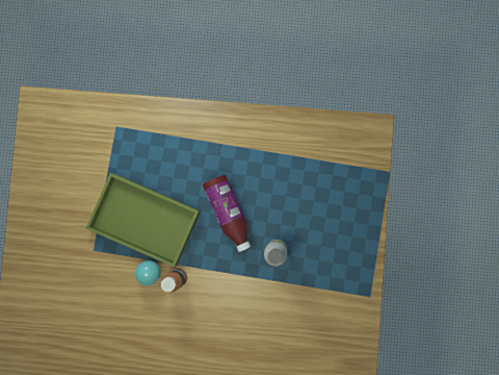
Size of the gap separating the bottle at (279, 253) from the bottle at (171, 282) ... 19.4 cm
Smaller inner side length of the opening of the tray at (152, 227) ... 12.6 cm
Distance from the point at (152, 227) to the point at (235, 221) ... 20.7 cm
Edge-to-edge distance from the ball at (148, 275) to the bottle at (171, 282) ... 1.5 cm
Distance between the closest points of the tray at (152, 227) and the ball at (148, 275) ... 0.9 cm
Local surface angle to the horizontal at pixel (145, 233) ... 0°
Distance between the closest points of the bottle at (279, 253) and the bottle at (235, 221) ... 3.5 cm
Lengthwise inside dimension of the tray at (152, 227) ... 20.9 cm
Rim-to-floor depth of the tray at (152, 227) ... 2.5 cm
